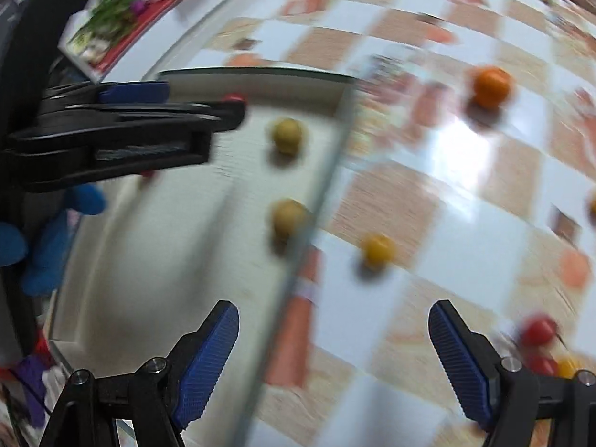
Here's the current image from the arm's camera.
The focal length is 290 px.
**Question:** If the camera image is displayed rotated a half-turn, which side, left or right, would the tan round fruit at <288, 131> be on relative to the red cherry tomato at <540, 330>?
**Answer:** right

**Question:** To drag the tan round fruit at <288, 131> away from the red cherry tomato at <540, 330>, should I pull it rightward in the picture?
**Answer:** no

